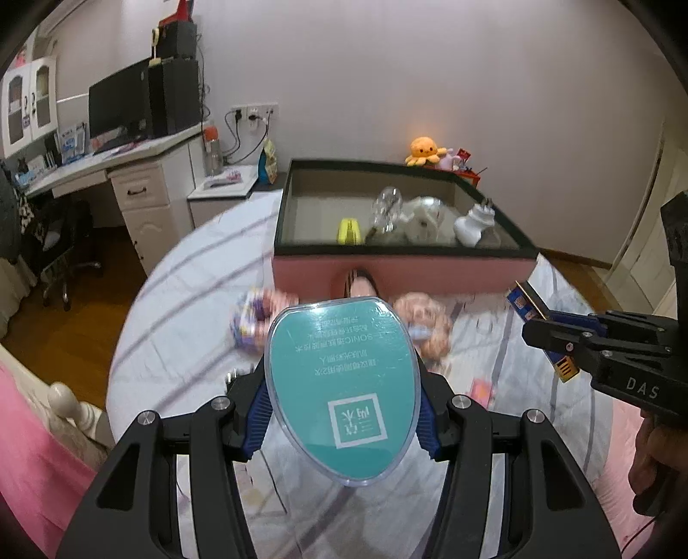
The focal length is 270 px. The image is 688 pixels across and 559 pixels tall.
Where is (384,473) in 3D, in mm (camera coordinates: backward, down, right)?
(-64, 58, 14)

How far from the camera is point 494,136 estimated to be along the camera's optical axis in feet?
3.913

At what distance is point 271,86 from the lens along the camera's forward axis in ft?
3.423

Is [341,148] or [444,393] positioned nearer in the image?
[444,393]

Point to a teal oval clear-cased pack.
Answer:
(342,389)

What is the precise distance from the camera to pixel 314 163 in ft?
1.240

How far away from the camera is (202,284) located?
9.39 inches

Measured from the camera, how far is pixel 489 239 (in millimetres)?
298

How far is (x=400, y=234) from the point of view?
11.93 inches

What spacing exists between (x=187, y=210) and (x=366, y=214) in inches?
41.54

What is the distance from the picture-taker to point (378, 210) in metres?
0.318

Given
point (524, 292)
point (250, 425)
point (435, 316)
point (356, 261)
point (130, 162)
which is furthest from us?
point (130, 162)

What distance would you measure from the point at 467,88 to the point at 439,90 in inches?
6.93

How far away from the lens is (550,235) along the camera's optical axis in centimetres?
163.0

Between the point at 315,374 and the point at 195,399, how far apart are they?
0.411 feet

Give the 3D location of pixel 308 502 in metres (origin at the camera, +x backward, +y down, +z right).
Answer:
(-0.113, 0.127, -0.017)

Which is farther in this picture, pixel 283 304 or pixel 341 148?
pixel 341 148

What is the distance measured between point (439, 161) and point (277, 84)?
0.911 meters
